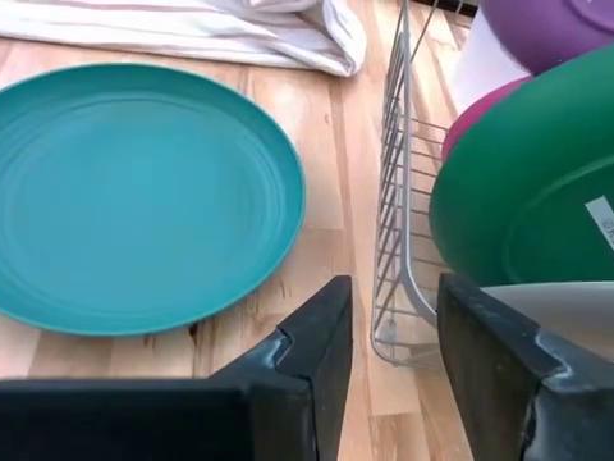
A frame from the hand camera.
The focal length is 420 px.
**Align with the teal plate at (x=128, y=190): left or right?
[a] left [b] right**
[a] left

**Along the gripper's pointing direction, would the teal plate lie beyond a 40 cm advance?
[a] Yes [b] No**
[b] No

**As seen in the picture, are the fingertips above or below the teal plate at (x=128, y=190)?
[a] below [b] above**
[a] below

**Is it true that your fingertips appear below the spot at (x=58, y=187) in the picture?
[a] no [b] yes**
[b] yes

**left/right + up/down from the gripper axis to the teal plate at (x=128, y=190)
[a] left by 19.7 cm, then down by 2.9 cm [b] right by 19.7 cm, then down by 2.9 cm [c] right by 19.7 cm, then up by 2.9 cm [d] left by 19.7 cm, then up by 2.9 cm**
[a] left by 19.7 cm, then down by 2.9 cm

